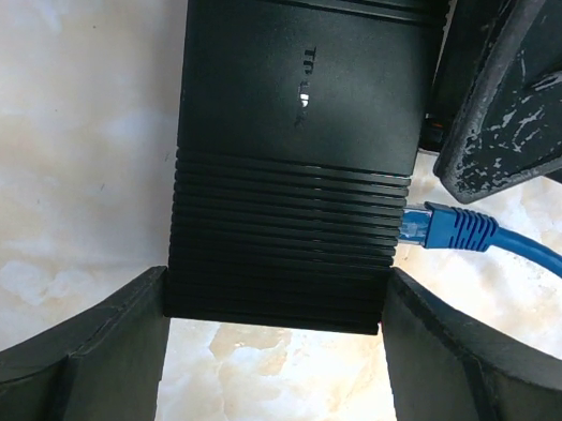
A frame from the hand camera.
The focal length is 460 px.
In this image, the depth of the spot at pixel 235,288 is roughly 134 millimeters.
Along the camera's viewing axis, the spot at pixel 138,334 is 111 millimeters out.
In the depth comparison of the spot at pixel 132,33 and the spot at pixel 61,346, the closer one is the spot at pixel 61,346.
The spot at pixel 186,125 has a depth from the camera of 121 millimeters.
The segment joining the spot at pixel 61,346 and the spot at pixel 550,91 has a length of 110 millimeters.
A straight line from the spot at pixel 132,33 to the spot at pixel 138,334 would be 86 millimeters long.
